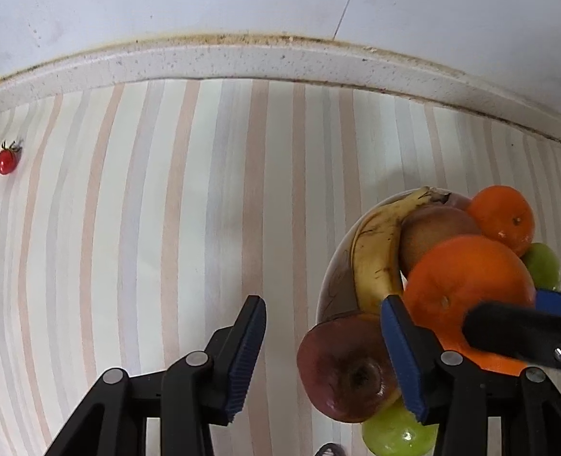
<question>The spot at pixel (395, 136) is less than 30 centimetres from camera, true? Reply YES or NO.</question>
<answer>YES.</answer>
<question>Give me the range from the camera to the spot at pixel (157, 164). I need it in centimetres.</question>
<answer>22.9 centimetres.</answer>
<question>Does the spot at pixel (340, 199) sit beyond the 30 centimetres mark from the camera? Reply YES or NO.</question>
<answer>NO.</answer>
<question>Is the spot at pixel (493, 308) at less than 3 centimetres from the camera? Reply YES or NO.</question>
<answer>NO.</answer>
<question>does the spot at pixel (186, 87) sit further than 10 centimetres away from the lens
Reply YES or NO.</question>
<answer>YES.</answer>
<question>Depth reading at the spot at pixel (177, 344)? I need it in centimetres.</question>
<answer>20.4 centimetres.</answer>
